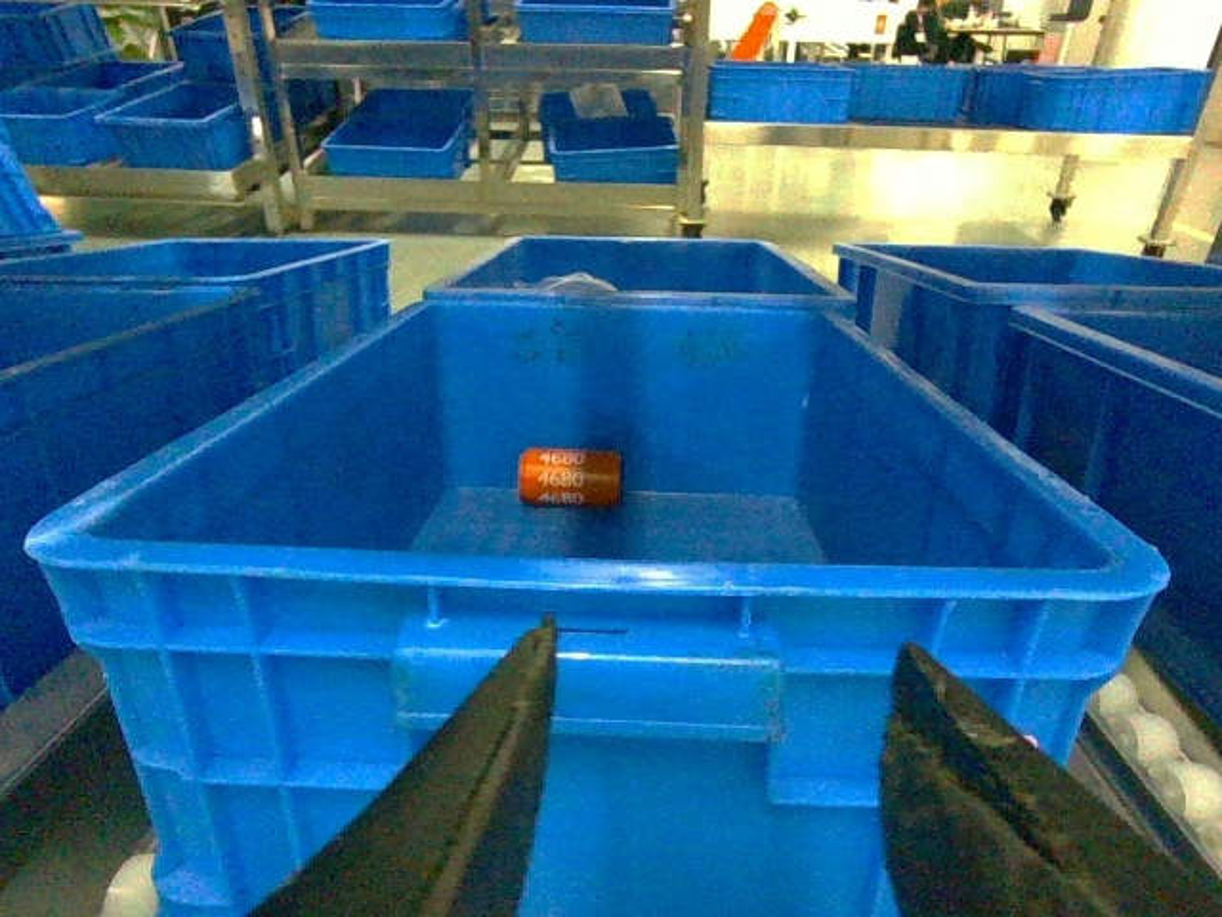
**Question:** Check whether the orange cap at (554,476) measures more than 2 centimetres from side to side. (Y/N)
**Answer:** Y

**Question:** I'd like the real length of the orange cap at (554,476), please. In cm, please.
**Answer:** 8.0 centimetres

